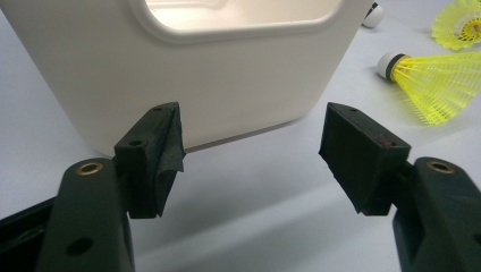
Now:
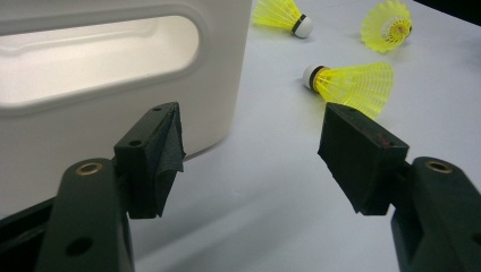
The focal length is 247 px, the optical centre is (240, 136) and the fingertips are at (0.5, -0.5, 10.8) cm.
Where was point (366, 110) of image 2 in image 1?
[448, 104]
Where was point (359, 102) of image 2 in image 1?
[440, 95]
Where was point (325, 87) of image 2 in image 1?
[406, 76]
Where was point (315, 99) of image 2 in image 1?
[391, 88]
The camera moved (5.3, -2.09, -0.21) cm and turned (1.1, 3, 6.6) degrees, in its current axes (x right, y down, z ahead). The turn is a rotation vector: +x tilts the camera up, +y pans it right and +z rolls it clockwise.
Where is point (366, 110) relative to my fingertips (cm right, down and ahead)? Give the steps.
Same point in image 1: (448, 104)
Lens distortion: small
With the camera's turn undone = (448, 104) rotated by (-1.1, -3, -6.6) degrees = (422, 88)
Parallax in x = 422 - 366 = 56 px
Pixels from centre = 422 - 240 = 182 px
Depth = (focal length * move right - pixels from centre * move ahead) / parallax = (247 * 5.3 - 182 * (-0.21)) / 56 = (1309.1 - (-38.22)) / 56 = 1347.32 / 56 = 24.1 cm
Right of the camera = (x - centre x) * depth / focal length = (366 - 240) * 24.1 / 247 = 12.3 cm
Down from the camera = (y - centre y) * depth / focal length = (110 - 136) * 24.1 / 247 = -2.5 cm
Offset = (right, down, depth) - fingertips = (12.3, -2.5, 24.1) - (0.5, -0.5, 10.8) = (11.8, -2.0, 13.3) cm
Would the fingertips close on that exact spot? no
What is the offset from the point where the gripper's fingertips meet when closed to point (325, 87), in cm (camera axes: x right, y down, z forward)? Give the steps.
Same point in image 1: (406, 76)
Lens distortion: small
With the camera's turn undone = (406, 76) rotated by (-1.1, -3, -6.6) degrees = (380, 66)
Parallax in x = 380 - 325 = 55 px
Pixels from centre = 380 - 240 = 140 px
Depth = (focal length * move right - pixels from centre * move ahead) / parallax = (247 * 5.3 - 140 * (-0.21)) / 55 = (1309.1 - (-29.4)) / 55 = 1338.5 / 55 = 24.3 cm
Right of the camera = (x - centre x) * depth / focal length = (325 - 240) * 24.3 / 247 = 8.4 cm
Down from the camera = (y - centre y) * depth / focal length = (87 - 136) * 24.3 / 247 = -4.8 cm
Offset = (right, down, depth) - fingertips = (8.4, -4.8, 24.3) - (0.5, -0.5, 10.8) = (7.9, -4.3, 13.5) cm
Would the fingertips close on that exact spot? no
